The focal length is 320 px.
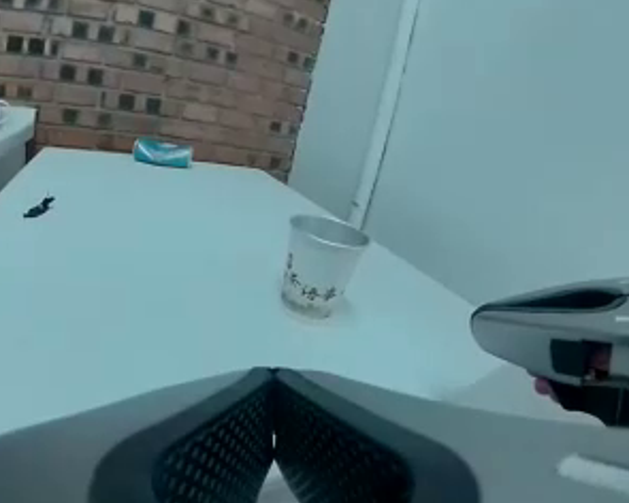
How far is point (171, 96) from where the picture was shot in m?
0.81

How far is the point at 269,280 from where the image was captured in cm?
35.0

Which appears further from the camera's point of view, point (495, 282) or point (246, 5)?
point (246, 5)

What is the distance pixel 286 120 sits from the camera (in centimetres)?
103.6

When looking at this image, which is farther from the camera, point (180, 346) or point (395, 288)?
point (395, 288)

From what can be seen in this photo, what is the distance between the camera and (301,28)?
90.4 centimetres

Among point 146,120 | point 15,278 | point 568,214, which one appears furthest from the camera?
point 146,120

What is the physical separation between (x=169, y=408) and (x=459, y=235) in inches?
26.25

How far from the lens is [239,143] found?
98.9 cm

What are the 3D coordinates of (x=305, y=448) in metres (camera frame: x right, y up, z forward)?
(-0.001, -0.060, 0.092)

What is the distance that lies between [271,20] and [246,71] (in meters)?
0.19

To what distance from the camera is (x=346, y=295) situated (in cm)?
36.7

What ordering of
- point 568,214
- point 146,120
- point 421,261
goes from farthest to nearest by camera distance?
point 146,120 → point 421,261 → point 568,214

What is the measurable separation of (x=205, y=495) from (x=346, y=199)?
85.4 centimetres

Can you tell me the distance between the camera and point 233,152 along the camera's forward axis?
0.99m

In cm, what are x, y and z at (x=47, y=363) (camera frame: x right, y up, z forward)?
(-16.8, -7.8, 16.4)

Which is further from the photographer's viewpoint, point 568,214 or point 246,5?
point 246,5

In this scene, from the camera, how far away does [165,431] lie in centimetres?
6.5

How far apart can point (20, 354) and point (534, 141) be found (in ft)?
2.41

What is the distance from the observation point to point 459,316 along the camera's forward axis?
39.0 centimetres

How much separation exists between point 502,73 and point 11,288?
31.50 inches

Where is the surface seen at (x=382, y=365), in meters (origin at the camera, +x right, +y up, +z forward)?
(0.059, -0.097, 0.271)

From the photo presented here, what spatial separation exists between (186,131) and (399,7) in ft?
2.28
